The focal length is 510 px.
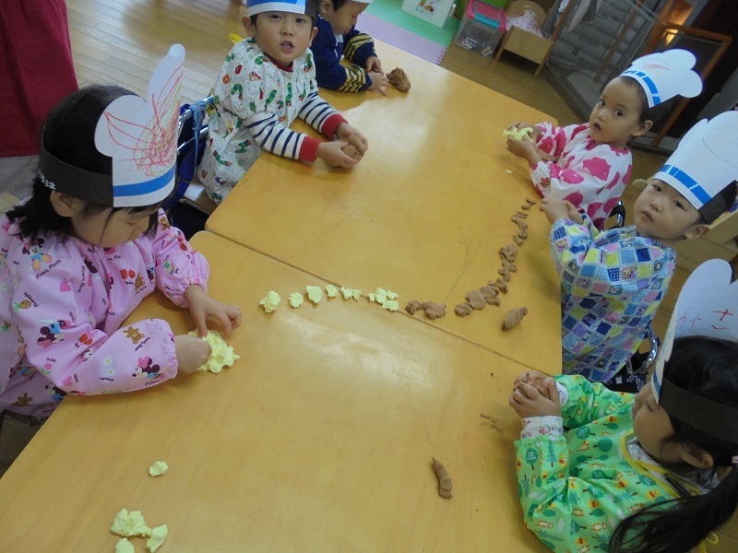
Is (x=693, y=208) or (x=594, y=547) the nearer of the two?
(x=594, y=547)

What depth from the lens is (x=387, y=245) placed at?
131cm

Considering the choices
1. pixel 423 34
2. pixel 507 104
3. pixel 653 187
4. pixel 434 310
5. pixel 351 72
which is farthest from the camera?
pixel 423 34

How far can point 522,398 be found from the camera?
104 cm

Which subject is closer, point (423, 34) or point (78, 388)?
point (78, 388)

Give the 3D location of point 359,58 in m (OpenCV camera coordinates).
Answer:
(-0.04, -0.84, 1.98)

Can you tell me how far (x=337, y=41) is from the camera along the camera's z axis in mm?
1892

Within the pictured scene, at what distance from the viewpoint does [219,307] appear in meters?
0.97

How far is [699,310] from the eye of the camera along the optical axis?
97 centimetres

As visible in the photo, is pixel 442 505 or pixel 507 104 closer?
pixel 442 505

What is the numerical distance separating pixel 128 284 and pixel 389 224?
67 cm

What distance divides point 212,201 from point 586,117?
391cm

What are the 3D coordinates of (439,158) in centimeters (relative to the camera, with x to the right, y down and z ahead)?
(23, -39, 168)

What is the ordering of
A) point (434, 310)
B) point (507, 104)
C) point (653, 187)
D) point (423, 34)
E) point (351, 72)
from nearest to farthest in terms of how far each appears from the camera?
point (434, 310), point (653, 187), point (351, 72), point (507, 104), point (423, 34)

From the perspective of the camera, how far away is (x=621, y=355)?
1.62 meters

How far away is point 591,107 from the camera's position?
14.9 ft

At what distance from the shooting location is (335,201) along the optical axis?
1370 mm

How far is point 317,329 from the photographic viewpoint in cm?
106

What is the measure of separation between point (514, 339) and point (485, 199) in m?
0.54

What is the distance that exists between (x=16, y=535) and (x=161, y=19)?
3779 mm

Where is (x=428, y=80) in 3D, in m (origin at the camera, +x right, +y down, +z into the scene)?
(0.24, -0.79, 2.06)

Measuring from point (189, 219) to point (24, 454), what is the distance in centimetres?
99

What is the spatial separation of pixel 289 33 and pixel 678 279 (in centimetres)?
306
